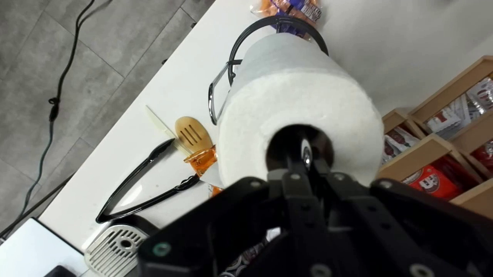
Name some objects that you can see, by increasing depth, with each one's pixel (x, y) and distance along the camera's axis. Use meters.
1. white paper towel roll: [283, 80], 0.154 m
2. wooden organizer: [480, 131], 0.410 m
3. red snack package: [429, 180], 0.419 m
4. orange plastic wrapper: [200, 161], 0.544 m
5. wooden slotted spoon: [189, 131], 0.591 m

